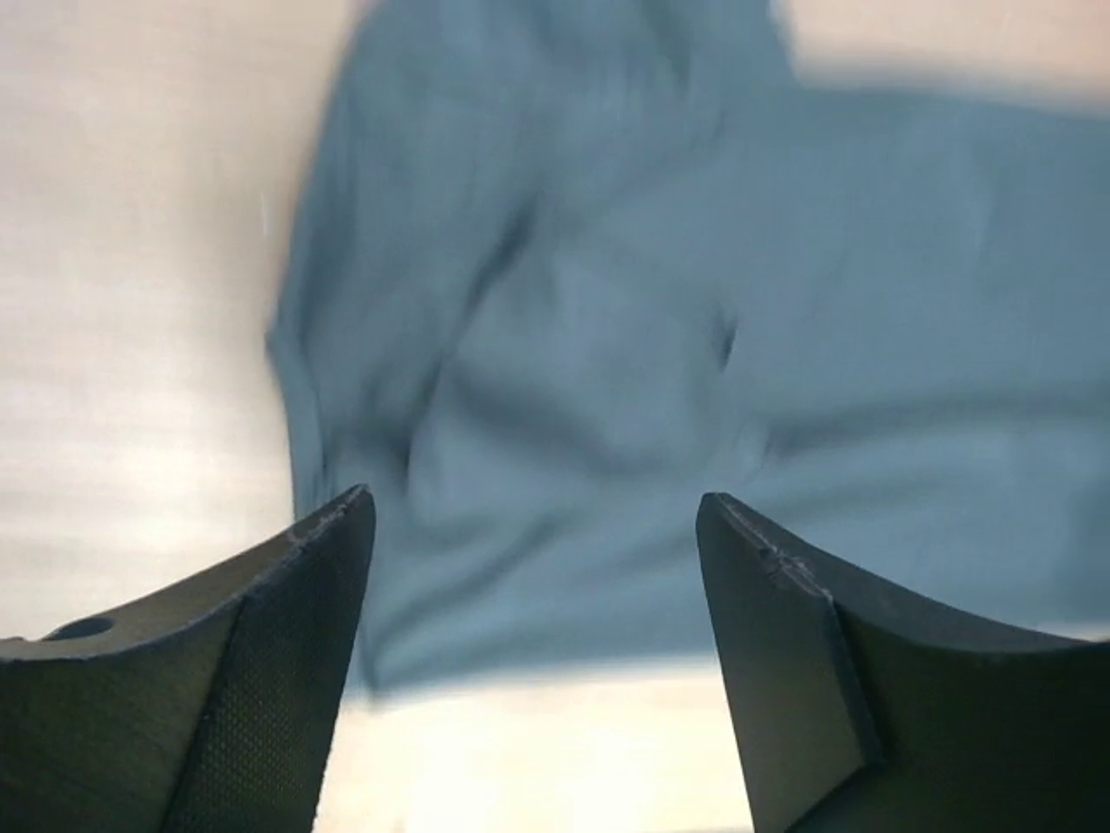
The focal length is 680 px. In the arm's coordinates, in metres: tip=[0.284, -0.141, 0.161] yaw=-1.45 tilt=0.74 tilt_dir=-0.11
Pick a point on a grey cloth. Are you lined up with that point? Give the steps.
Grey cloth: at (618, 273)
Spot straight below the gripper: (474, 407)
Gap right in the picture ≈ 0.062 m
Gap up in the picture ≈ 0.057 m
Picture right, in the arm's axes = (cos(yaw), sin(yaw)) = (cos(-1.45), sin(-1.45)) = (0.121, -0.993)
Picture up, in the arm's axes = (-sin(yaw), cos(yaw)) = (0.993, 0.121)
Move = gap right · picture right + gap up · picture up = 0.062 · (0.121, -0.993) + 0.057 · (0.993, 0.121) = (0.064, -0.055) m
Goal = tip + move = (0.284, -0.141) + (0.064, -0.055) = (0.348, -0.196) m
Distance to move = √(0.064² + (-0.055)²) = 0.084 m
Lined up (within 0.02 m)? 0.084 ≥ 0.02, so no
